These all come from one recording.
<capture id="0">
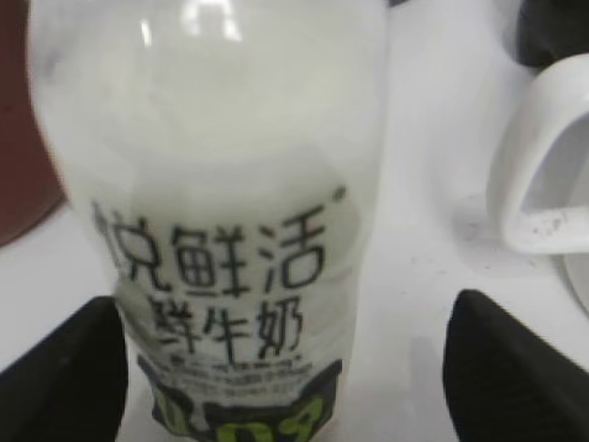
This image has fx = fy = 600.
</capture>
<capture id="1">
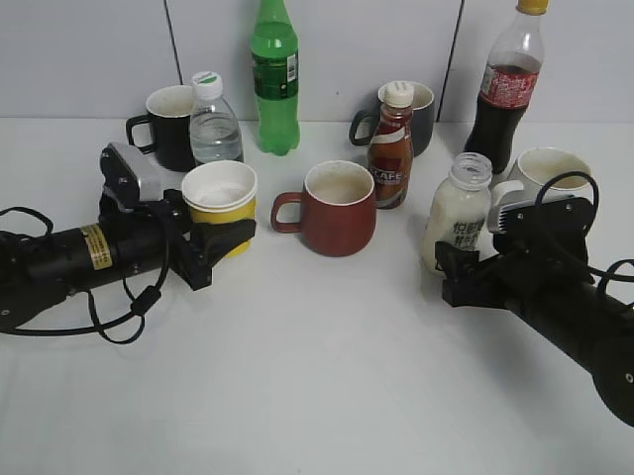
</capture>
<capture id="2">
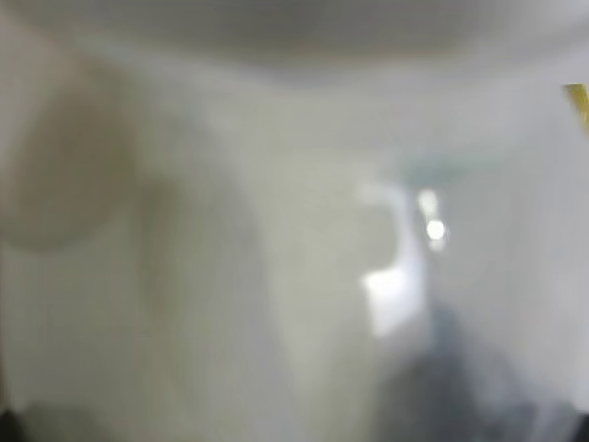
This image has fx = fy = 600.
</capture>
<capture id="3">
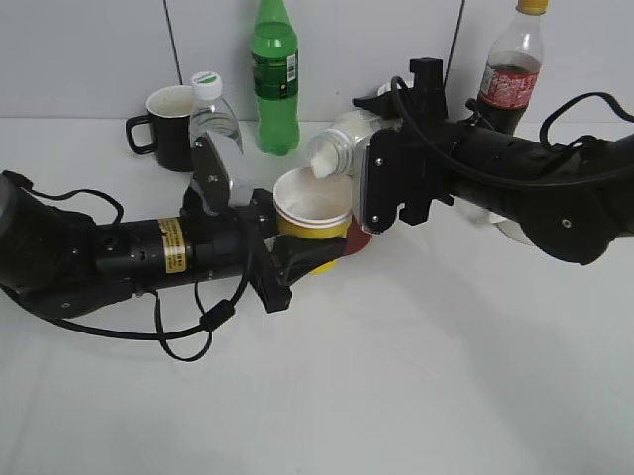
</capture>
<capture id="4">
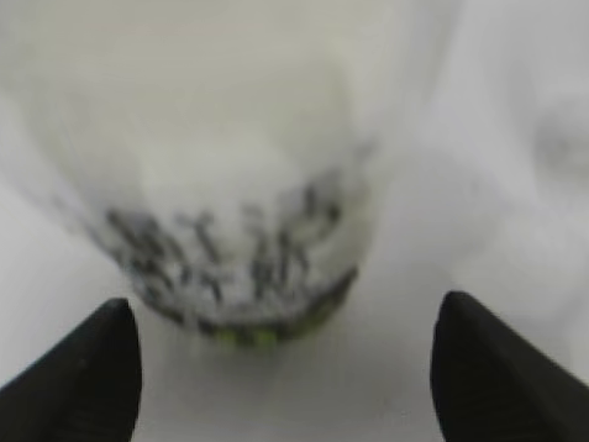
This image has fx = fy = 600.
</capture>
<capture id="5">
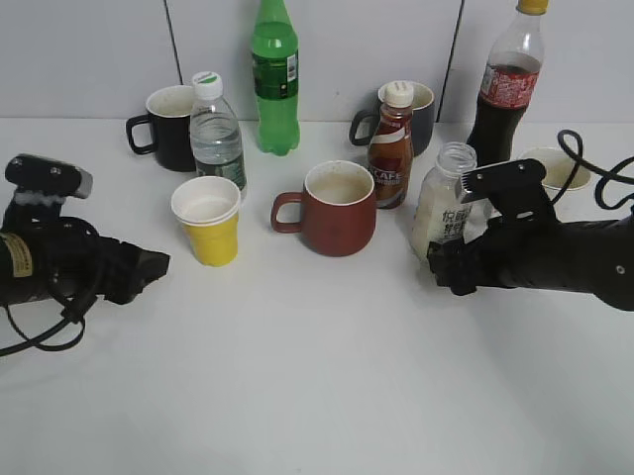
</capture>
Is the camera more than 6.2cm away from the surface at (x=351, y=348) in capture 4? yes
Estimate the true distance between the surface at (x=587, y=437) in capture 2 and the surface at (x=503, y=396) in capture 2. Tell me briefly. Best guess: 1.5cm.
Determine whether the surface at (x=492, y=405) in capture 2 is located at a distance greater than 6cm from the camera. yes
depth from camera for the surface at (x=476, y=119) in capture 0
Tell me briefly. Its depth is about 22.9cm.
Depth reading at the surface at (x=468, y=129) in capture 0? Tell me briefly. Roughly 22.5cm from the viewpoint.
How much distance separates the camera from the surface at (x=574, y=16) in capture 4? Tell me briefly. Maybe 15.2cm.
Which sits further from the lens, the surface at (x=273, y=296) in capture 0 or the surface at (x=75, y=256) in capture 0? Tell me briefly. The surface at (x=75, y=256) in capture 0 is the more distant one.
